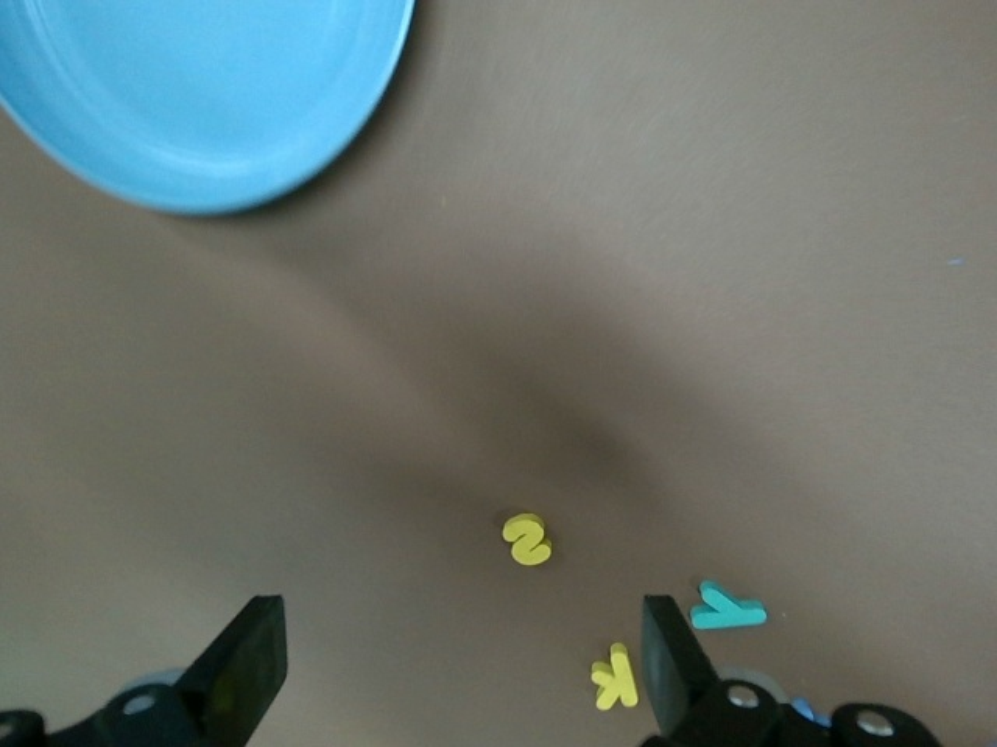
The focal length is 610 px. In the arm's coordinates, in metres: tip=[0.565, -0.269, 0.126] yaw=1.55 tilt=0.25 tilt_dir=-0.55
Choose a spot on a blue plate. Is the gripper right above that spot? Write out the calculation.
Blue plate: at (181, 105)
Spot straight below the gripper: (516, 430)
Gap right in the image ≈ -0.142 m
Gap up in the image ≈ 0.147 m
Image right, in the arm's axes = (cos(yaw), sin(yaw)) = (cos(1.55), sin(1.55)) = (0.021, 1.000)
Image up, in the arm's axes = (-sin(yaw), cos(yaw)) = (-1.000, 0.021)
Move = gap right × image right + gap up × image up = -0.142 × (0.021, 1.000) + 0.147 × (-1.000, 0.021) = (-0.150, -0.139) m
Goal = tip + move = (0.565, -0.269) + (-0.150, -0.139) = (0.415, -0.408) m
Length of the move = √((-0.150)² + (-0.139)²) = 0.205 m
Lined up (within 0.02 m)? 0.205 ≥ 0.02, so no
